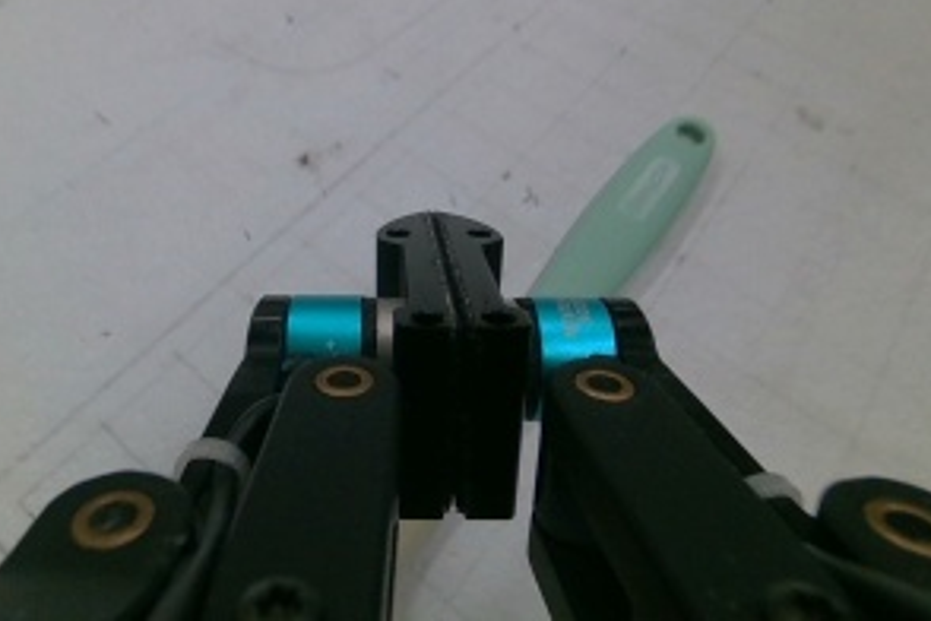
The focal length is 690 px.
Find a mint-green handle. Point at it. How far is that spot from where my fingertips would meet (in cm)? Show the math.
Where the fingertips would meet: pixel (426, 286), depth ~ 11.4 cm
Mint-green handle: pixel (628, 198), depth ~ 17.6 cm
Ahead = object depth - fingertip depth = 17.6 - 11.4 = 6.2 cm
Right of the fingertips ~ 5.7 cm
Down from the fingertips ~ -1.9 cm
Distance = sqrt(ahead**2 + right**2 + down**2) = sqrt(6.2**2 + 5.7**2 + (-1.9)**2) = 8.6 cm
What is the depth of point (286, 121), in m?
0.191
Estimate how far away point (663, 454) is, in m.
0.061
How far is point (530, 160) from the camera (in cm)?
18.7
